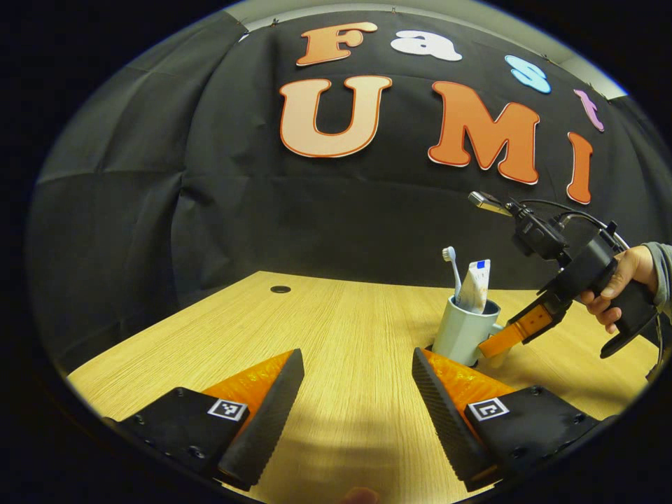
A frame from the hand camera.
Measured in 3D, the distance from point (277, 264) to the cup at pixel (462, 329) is 56 centimetres.
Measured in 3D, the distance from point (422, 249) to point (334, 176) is 34 centimetres.
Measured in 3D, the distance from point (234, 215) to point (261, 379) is 62 centimetres.
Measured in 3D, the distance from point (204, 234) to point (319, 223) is 36 centimetres.
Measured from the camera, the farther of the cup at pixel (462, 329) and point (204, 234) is point (204, 234).
